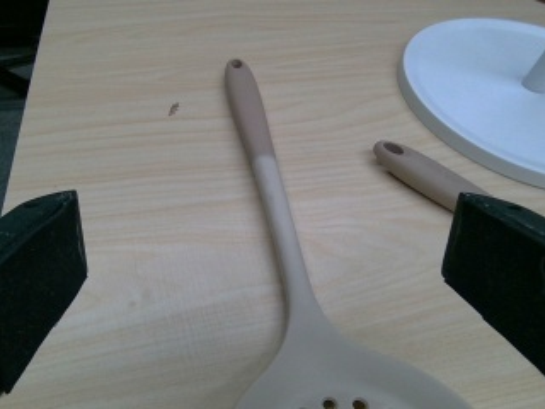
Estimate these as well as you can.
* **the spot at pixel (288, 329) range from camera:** 7in
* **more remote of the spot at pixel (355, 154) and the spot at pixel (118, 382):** The spot at pixel (355, 154)
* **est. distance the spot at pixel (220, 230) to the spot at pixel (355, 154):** 5in
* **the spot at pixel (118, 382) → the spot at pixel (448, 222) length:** 8in
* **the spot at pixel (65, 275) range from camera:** 3in
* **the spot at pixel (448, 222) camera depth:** 10in
